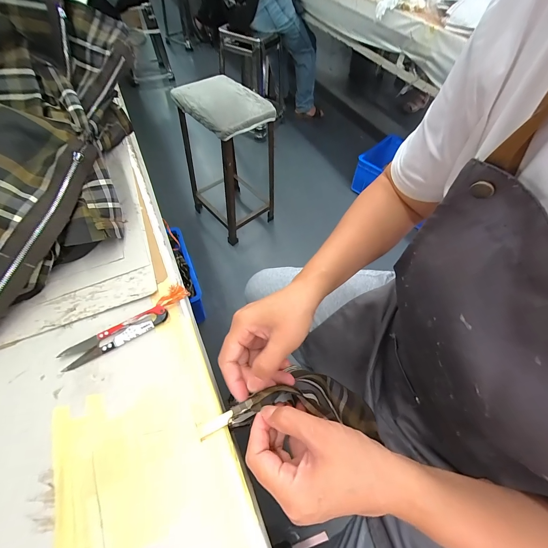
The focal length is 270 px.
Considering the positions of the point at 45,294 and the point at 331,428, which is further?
the point at 45,294

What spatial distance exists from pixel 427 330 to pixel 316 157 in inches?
59.99

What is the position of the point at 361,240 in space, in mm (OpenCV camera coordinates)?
(102, -39, 309)

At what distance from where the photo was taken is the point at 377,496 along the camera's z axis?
18.0cm

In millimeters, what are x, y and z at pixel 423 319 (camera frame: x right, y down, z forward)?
(153, 46, 270)

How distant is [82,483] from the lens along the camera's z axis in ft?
0.69

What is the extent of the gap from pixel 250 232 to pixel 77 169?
3.365 feet

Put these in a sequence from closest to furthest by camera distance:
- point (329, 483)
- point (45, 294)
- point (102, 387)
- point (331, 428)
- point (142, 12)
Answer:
point (329, 483) → point (331, 428) → point (102, 387) → point (45, 294) → point (142, 12)

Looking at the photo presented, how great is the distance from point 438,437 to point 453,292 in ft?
0.82

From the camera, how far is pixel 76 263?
1.048 ft

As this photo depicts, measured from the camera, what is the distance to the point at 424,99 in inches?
72.76

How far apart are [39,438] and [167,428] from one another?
0.358 ft

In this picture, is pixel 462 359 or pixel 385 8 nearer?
pixel 462 359

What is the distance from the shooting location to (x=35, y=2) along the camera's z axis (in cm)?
35.9

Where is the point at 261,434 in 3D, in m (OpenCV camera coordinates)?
(-0.011, 0.134, 0.220)

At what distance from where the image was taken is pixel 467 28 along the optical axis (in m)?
0.84

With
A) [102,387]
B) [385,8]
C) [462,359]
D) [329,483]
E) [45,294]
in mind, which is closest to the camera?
[329,483]

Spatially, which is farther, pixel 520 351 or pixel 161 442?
pixel 161 442

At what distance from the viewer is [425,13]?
3.230 ft

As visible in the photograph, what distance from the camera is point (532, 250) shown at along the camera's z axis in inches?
6.57

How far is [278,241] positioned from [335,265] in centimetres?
109.9

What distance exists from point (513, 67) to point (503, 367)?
21.0 cm

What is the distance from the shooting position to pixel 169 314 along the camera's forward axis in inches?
11.44
